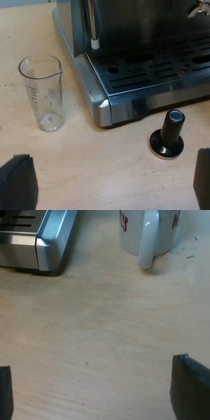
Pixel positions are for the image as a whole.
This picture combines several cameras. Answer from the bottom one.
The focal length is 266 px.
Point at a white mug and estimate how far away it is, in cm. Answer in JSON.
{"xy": [151, 229], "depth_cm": 29.4}
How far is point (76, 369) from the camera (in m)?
0.295
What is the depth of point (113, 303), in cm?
33.6
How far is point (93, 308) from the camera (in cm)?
33.6
